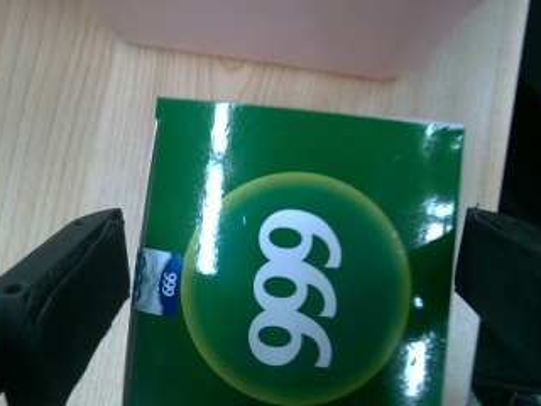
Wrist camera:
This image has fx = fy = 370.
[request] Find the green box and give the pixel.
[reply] [301, 254]
